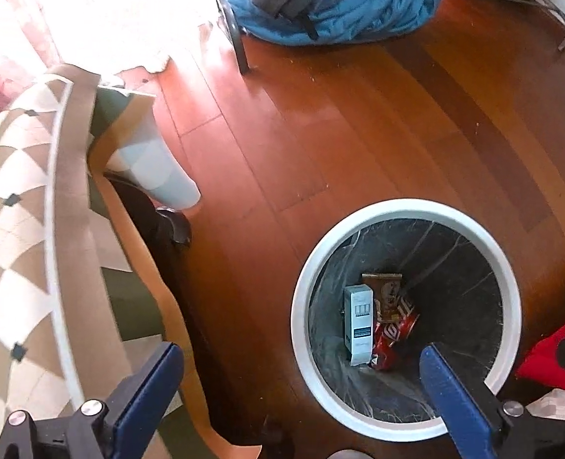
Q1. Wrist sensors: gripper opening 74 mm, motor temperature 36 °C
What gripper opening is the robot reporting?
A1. The gripper opening is 74 mm.

Q2. Does the pale blue-and-white carton at (358,324) lie farther from the camera than the reddish wooden floor at (396,121)?
A2. Nope.

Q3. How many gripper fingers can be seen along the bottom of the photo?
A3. Two

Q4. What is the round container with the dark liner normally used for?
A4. Holding rubbish

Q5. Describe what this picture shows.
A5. A gripper is above a round, lined trash bin holding a small carton and some wrappers, on a reddish wooden floor beside a diamond-patterned cloth.

Q6. The surface at (287,243) is how far from the camera, in centimeters? Round it. Use a full sentence.
A6. Along the camera's viewing axis, the surface at (287,243) is 59 cm out.

